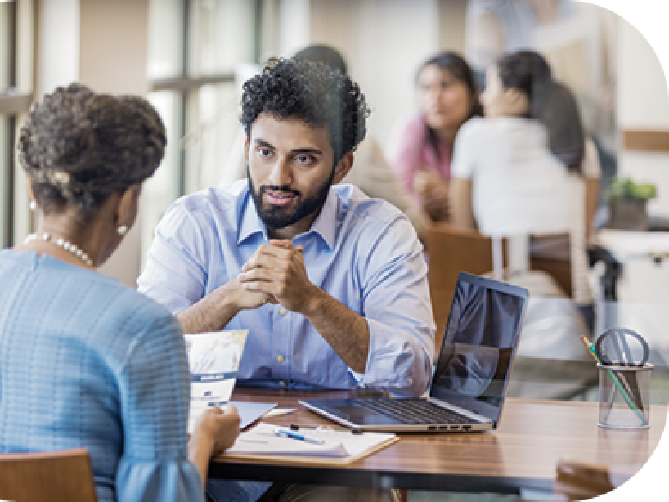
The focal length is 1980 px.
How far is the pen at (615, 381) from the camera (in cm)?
327.9
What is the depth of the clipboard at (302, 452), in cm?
311.7
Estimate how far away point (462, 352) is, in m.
3.330
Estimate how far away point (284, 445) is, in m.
3.119
